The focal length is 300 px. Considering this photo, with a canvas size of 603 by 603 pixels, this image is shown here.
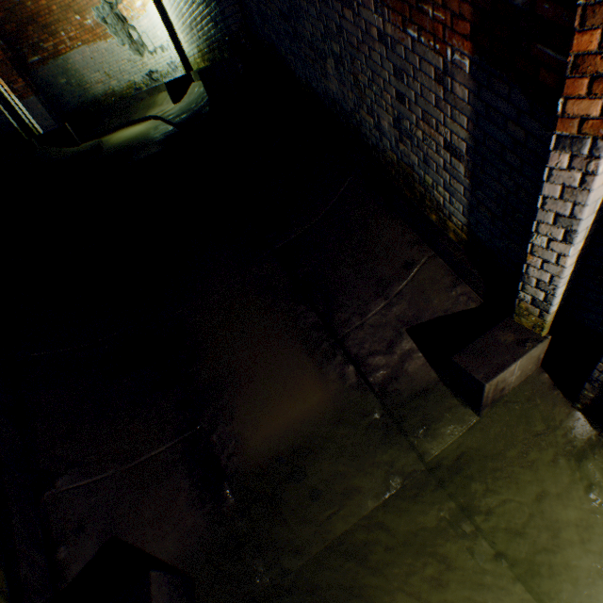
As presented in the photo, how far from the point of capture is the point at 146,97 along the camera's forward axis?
35.7ft

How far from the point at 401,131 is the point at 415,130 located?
0.19m

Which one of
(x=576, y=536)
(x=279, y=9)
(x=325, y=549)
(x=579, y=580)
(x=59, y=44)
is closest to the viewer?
(x=579, y=580)

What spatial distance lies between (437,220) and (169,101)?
10335 millimetres

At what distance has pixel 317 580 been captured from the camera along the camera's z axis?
2498 mm

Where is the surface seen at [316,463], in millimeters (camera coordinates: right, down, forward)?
(141, 1561, 2912)

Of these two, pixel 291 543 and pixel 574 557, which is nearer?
pixel 574 557

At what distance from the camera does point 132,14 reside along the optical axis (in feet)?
29.6

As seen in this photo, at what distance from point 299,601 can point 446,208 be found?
364cm

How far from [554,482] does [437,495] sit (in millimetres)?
883

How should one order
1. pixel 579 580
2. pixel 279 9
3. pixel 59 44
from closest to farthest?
pixel 579 580 → pixel 279 9 → pixel 59 44

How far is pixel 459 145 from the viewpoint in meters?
2.46

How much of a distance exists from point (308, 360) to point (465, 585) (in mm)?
2147

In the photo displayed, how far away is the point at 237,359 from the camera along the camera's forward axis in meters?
3.37

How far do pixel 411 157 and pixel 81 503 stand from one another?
4.38m

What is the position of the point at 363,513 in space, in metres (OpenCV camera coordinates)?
(0.56, 1.92, 2.72)

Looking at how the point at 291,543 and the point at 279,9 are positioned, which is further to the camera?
the point at 279,9

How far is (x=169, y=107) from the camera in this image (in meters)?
8.85

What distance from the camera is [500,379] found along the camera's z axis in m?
2.42

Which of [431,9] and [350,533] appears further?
[350,533]

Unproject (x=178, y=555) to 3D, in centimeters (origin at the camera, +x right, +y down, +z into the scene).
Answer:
(-104, 215, 255)

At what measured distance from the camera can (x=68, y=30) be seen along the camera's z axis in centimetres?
980

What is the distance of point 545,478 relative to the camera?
7.83 ft
